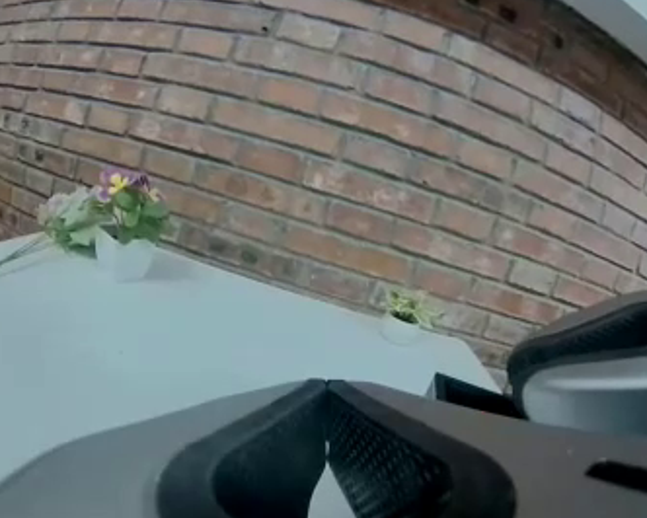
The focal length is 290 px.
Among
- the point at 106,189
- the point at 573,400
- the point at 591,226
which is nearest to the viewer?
the point at 573,400

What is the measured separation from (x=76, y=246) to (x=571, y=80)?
36.83 inches

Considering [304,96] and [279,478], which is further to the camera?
[304,96]

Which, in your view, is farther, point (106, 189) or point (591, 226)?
point (591, 226)

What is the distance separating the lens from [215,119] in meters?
0.470

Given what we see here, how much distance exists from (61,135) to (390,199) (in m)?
0.716

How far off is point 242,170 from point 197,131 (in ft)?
0.369

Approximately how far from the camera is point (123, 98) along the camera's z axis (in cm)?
46.4

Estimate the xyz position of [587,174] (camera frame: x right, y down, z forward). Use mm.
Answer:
(527, -160, 453)

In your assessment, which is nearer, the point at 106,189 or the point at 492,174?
the point at 106,189

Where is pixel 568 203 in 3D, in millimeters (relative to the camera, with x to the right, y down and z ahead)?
(479, -101, 471)

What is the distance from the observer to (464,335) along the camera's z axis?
0.546 metres

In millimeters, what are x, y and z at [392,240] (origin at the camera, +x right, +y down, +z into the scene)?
(122, -32, 507)

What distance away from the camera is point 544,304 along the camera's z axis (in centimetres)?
52.4

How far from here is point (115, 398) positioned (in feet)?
0.685

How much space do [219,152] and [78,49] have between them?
1.453ft

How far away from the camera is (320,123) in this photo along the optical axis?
1.526 feet

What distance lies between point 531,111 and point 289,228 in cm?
49.8

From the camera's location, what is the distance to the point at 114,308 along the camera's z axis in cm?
31.3

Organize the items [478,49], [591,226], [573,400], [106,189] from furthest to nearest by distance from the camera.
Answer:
[591,226]
[478,49]
[106,189]
[573,400]

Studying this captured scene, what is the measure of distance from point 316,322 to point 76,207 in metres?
0.427

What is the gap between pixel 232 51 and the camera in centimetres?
43.8

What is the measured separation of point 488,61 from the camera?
41.7 centimetres
